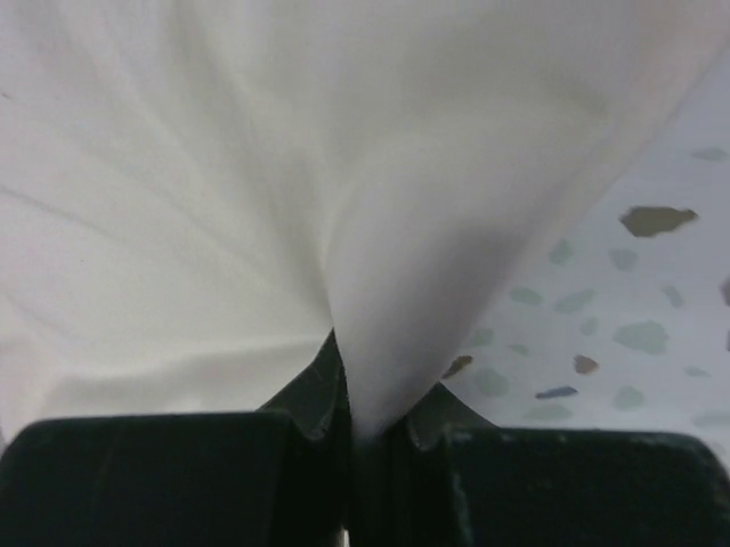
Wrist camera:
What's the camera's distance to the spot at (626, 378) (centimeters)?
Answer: 17.5 cm
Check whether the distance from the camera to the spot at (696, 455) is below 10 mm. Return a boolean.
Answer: false
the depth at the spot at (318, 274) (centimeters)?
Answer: 13.6 cm
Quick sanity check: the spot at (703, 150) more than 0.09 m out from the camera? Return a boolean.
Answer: true
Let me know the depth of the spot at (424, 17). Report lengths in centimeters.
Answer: 9.2 cm
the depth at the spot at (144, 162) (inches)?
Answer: 5.1 in
